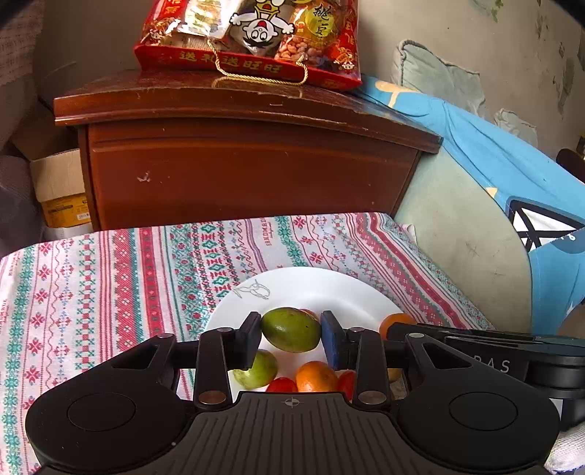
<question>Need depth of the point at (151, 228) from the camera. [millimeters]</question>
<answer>264</answer>
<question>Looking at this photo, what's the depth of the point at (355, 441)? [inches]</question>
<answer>2</answer>
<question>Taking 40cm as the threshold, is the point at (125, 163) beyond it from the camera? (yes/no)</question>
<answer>No</answer>
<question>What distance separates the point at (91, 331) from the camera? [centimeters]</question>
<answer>18</answer>
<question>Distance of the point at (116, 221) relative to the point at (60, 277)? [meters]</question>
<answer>0.10</answer>
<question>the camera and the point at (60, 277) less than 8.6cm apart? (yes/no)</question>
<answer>No</answer>
